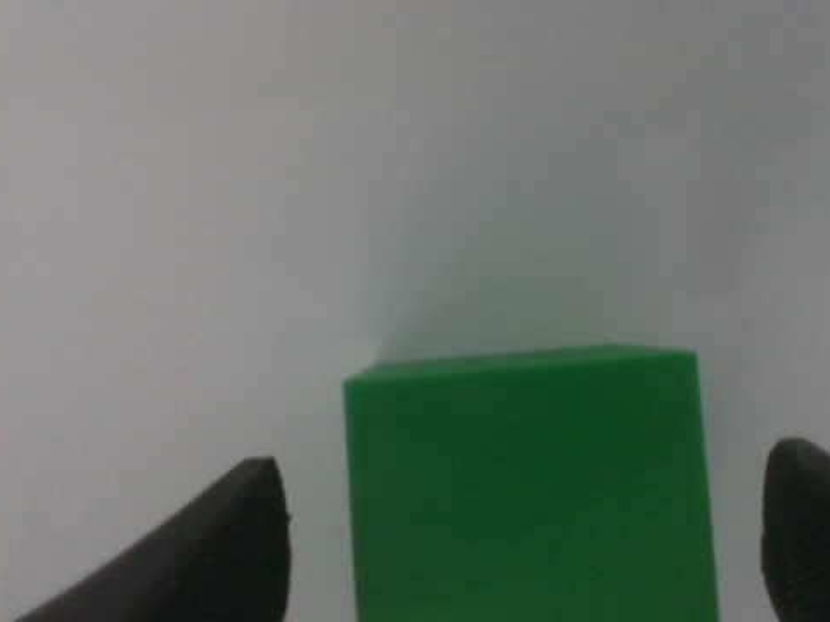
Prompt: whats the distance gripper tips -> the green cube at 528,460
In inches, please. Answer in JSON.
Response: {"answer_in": 0.3}

